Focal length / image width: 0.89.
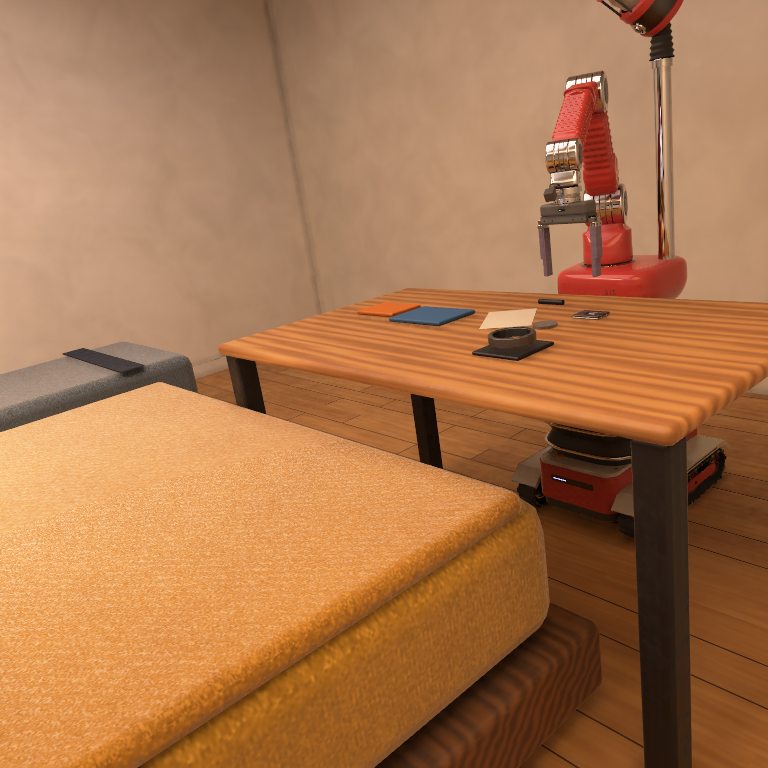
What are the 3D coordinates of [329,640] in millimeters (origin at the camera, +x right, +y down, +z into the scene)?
(-87, 411, 1110)

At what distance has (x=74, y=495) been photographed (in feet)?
5.594

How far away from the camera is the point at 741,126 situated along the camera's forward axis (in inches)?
114.54

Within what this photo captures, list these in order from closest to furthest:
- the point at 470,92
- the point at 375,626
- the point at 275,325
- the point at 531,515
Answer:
the point at 375,626 < the point at 531,515 < the point at 470,92 < the point at 275,325

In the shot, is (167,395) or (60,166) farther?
(60,166)

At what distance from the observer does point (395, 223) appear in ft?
15.304

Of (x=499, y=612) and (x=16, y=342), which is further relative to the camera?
(x=16, y=342)

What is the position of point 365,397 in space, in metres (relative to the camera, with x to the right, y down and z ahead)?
(-0.107, 0.078, 3.988)

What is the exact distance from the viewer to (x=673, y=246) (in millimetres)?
2158

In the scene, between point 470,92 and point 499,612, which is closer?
point 499,612

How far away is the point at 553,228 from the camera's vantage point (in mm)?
3749

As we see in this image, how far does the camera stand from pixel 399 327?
2.049 meters

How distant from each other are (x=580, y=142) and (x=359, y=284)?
11.813ft

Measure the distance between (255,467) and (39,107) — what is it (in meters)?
3.475

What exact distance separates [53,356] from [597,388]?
12.824 feet

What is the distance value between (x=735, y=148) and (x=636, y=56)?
628 millimetres

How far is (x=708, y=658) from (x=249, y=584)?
1163 millimetres

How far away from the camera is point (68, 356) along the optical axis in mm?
3933

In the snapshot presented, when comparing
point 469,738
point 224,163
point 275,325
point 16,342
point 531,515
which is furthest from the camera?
point 275,325

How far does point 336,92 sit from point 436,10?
1.033 metres

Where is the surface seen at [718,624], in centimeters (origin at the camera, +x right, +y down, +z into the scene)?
(86.0, 61.8, 177.9)

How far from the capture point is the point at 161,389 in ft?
8.367

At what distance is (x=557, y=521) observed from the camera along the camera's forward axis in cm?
237.7
